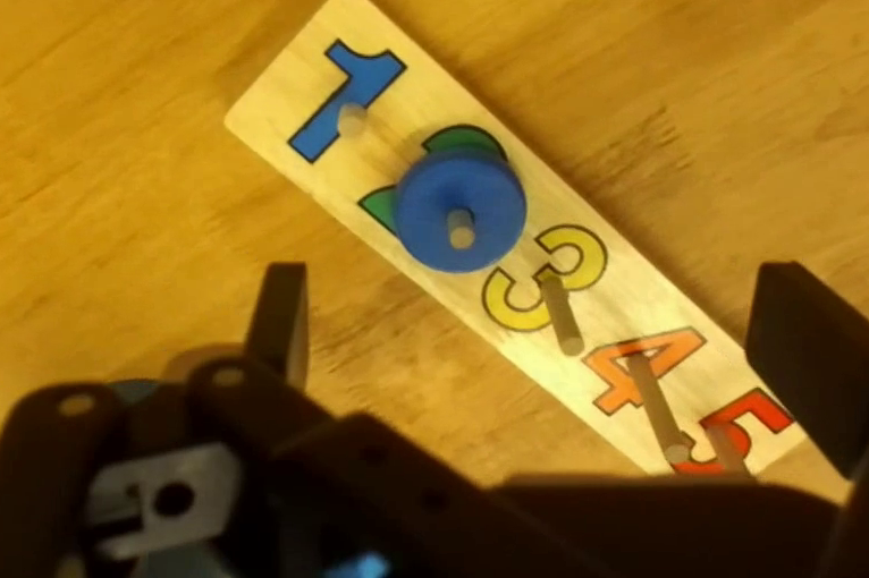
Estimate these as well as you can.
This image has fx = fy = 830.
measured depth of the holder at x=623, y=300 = 25.9 cm
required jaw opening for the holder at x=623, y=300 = 5.4 cm
